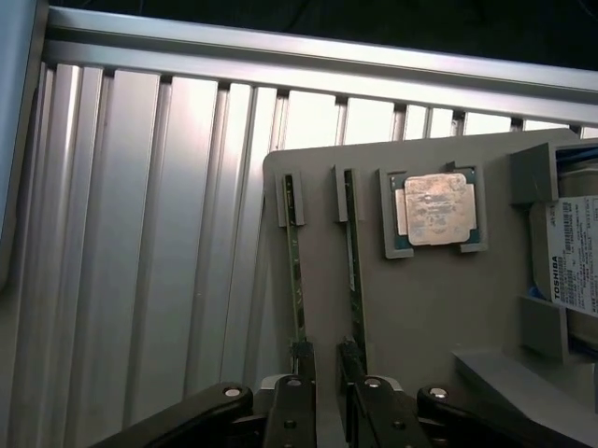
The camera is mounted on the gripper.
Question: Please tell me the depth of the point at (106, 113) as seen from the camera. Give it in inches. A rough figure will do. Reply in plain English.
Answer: That's 10 in.

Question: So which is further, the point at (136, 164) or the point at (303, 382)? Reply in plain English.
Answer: The point at (136, 164) is the farther one.

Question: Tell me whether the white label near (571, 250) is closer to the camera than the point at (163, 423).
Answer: Nope

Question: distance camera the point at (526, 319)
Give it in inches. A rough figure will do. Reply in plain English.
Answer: Somewhere near 9 in.

